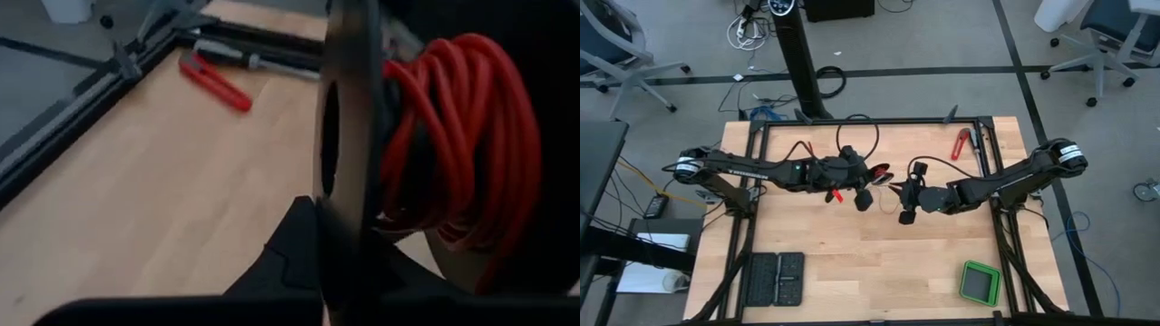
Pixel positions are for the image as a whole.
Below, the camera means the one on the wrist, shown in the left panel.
the surface at (61, 172) vs the surface at (233, 58) farther ... the surface at (233, 58)
farthest of the surface at (488, 171) and the surface at (83, 113) ... the surface at (83, 113)
the surface at (216, 109) observed depth ... 501 millimeters
the surface at (239, 160) depth ... 443 millimeters
the surface at (488, 171) to the surface at (233, 58) dist ... 506 millimeters
the surface at (216, 109) / the surface at (83, 113) distance ... 160 millimeters
the surface at (535, 195) distance from lens ... 86 millimeters
